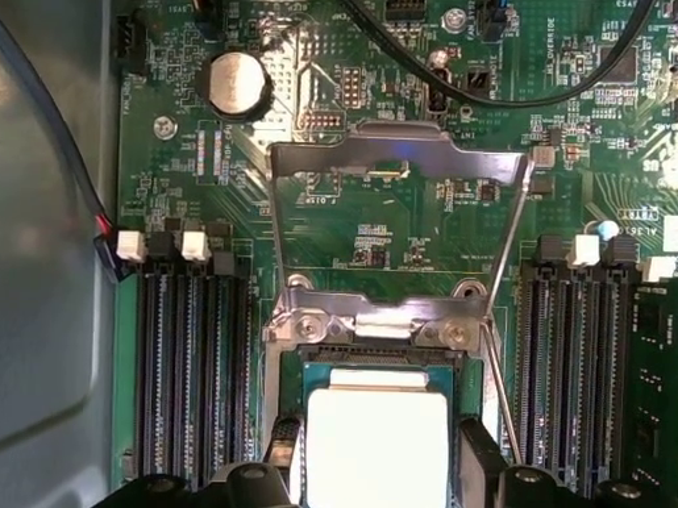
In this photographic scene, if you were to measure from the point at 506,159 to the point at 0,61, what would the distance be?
120mm

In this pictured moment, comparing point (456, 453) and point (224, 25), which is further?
point (224, 25)

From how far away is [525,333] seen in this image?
0.534 feet

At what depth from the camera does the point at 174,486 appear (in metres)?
0.094

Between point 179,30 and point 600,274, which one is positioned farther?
point 179,30

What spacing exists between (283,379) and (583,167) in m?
0.118

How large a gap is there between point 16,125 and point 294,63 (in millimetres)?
85

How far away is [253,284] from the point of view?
17.1 cm

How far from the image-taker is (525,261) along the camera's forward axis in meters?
0.163

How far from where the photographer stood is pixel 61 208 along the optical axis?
0.147 m

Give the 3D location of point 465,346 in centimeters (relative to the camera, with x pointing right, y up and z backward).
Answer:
(3.9, -2.9, -16.0)

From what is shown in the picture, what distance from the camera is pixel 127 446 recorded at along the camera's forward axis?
171 mm

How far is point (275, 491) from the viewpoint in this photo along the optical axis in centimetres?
9.1

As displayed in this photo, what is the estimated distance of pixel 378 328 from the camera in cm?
16.2

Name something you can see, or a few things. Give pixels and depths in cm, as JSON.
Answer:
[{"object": "cpu", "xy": [379, 470], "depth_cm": 14.4}, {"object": "socket", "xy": [377, 327], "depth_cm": 16.2}, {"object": "green motherboard", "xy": [349, 71], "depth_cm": 17.1}]

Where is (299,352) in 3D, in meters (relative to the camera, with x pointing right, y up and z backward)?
(-0.013, -0.031, -0.165)

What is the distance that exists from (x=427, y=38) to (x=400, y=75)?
1.5cm

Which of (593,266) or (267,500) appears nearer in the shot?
(267,500)
